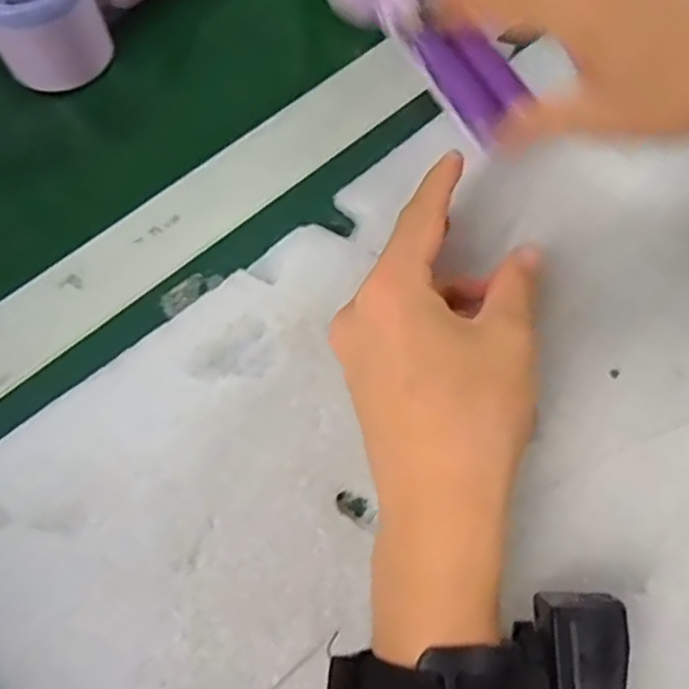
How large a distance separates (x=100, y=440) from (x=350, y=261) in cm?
13.2

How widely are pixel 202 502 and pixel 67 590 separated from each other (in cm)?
5.8

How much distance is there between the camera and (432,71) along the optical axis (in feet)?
1.102

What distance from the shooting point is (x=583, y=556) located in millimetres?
269

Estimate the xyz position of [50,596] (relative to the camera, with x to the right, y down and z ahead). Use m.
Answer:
(-0.110, 0.095, 0.273)

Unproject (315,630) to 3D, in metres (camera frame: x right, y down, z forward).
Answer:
(-0.010, 0.107, 0.266)

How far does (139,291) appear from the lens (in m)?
0.332

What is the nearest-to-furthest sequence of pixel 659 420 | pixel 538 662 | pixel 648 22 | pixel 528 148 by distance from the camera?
pixel 538 662 < pixel 648 22 < pixel 659 420 < pixel 528 148

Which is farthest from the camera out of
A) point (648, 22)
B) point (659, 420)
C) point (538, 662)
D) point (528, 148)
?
point (528, 148)

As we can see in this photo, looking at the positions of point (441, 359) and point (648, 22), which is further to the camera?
point (648, 22)

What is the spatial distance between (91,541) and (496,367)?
0.171 meters

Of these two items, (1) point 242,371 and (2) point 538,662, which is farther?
(1) point 242,371

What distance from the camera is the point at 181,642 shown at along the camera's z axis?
10.44 inches

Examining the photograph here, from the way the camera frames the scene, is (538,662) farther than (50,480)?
No

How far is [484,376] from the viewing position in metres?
0.227

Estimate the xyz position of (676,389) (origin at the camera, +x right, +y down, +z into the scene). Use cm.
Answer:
(14.4, 1.9, 29.1)

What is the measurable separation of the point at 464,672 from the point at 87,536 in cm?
15.7

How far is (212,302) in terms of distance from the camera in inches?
12.48

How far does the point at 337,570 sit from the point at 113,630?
0.279 ft

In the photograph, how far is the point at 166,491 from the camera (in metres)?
0.286

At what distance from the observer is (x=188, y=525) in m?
0.281

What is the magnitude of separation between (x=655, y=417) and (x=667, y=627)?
0.082m

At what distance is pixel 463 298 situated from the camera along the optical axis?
0.986ft
